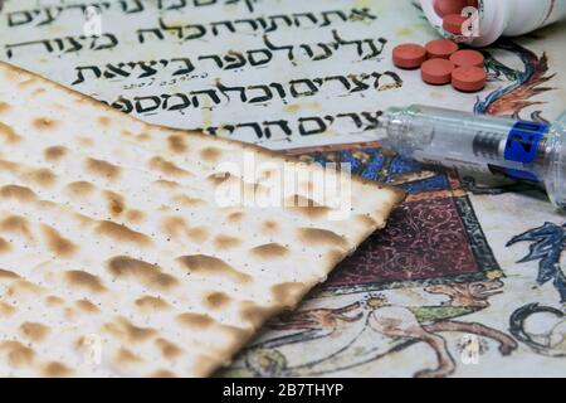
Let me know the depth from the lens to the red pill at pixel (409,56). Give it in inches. 19.4 in.
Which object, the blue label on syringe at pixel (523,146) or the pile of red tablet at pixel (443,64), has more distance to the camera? The pile of red tablet.
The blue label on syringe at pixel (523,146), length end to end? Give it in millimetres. 15 mm.
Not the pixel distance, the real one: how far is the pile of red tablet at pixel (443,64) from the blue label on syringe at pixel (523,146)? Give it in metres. 0.071 m.
